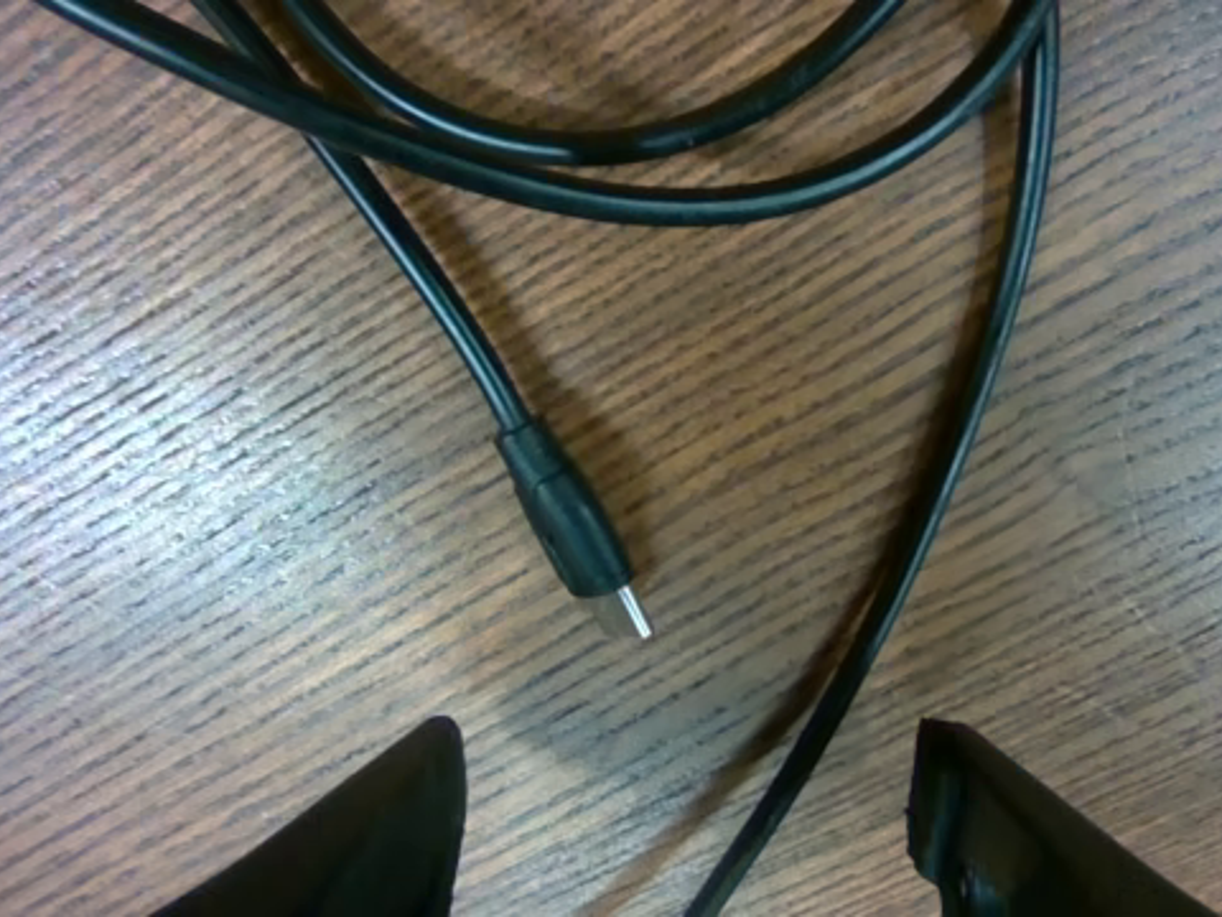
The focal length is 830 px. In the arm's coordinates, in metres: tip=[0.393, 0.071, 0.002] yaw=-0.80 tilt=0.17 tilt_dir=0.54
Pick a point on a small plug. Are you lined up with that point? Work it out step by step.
Small plug: pixel (584, 546)
Going straight down, the gripper lands at: (697, 700)
Error right in the picture ≈ -0.013 m
Error up in the picture ≈ 0.024 m
Picture right, in the arm's axes = (cos(yaw), sin(yaw)) = (cos(-0.80), sin(-0.80)) = (0.697, -0.717)
Picture up, in the arm's axes = (-sin(yaw), cos(yaw)) = (0.717, 0.697)
Move = error right · picture right + error up · picture up = -0.013 · (0.697, -0.717) + 0.024 · (0.717, 0.697) = (0.008, 0.026) m
New position = tip + move = (0.393, 0.071) + (0.008, 0.026) = (0.401, 0.097) m
Length of the move = √(0.008² + 0.026²) = 0.027 m
Lined up (within 0.02 m)? 0.027 ≥ 0.02, so no
